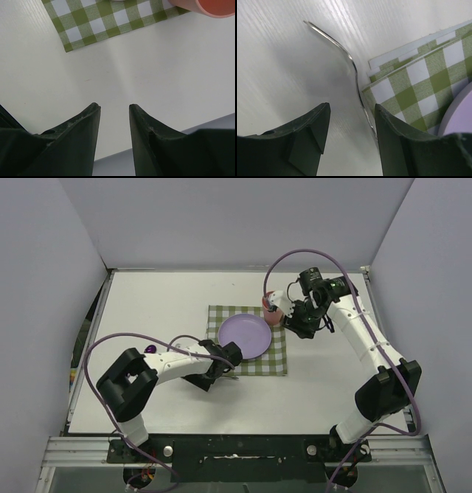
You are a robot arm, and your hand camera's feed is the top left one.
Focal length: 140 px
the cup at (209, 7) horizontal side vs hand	Right.
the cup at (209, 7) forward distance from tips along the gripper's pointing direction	14.7 cm.
